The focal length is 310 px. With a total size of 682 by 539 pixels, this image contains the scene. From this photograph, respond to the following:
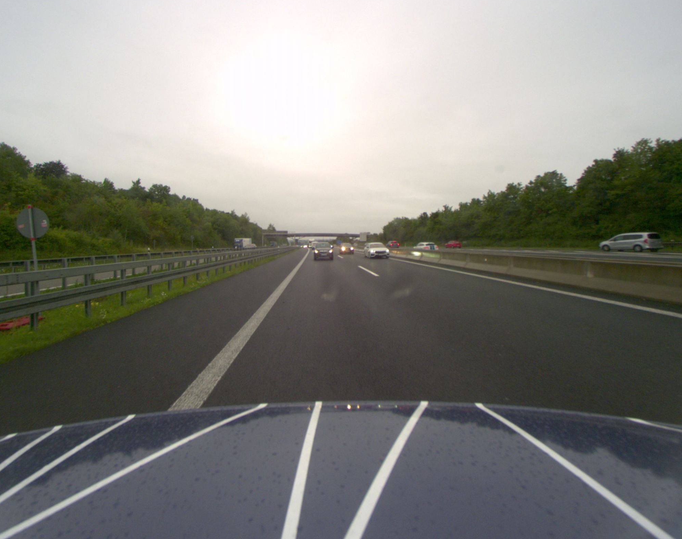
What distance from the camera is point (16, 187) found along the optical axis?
152 feet

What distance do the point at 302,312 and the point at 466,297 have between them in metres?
4.69

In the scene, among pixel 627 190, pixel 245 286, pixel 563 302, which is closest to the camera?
pixel 563 302

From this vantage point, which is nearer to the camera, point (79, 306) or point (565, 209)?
point (79, 306)

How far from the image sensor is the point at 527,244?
5217cm

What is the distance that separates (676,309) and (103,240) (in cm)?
3976

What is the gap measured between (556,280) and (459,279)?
3.24 meters

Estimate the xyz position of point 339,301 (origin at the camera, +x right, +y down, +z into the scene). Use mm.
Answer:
(-86, 887, 8920)

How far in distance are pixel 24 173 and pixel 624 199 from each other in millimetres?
102798

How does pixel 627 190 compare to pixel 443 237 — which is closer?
pixel 627 190

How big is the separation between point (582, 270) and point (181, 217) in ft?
261

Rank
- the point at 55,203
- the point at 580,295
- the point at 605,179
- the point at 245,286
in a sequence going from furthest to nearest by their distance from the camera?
the point at 55,203
the point at 605,179
the point at 245,286
the point at 580,295

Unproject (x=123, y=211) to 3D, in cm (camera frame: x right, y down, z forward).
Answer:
(-4396, -1178, 5929)

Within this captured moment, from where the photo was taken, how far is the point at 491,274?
14063 millimetres

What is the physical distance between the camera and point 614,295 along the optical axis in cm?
844

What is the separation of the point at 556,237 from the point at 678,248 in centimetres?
2029

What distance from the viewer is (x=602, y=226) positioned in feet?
138

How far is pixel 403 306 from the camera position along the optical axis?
325 inches

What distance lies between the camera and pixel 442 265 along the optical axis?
757 inches

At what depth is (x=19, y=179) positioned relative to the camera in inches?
1860

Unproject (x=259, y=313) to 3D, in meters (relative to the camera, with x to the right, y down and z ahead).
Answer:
(-2.00, 1.05, 7.55)

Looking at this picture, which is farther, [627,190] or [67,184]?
[67,184]

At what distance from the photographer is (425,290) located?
1058 cm
